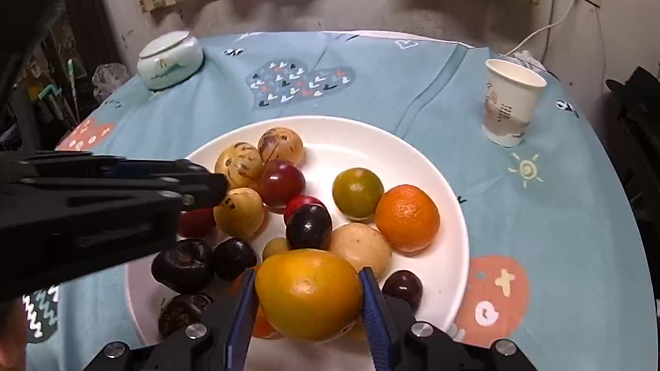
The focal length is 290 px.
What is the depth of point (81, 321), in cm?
18.8
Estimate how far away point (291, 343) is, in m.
0.171
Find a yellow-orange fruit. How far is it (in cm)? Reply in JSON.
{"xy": [308, 294], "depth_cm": 9.2}
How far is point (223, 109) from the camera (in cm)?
36.8
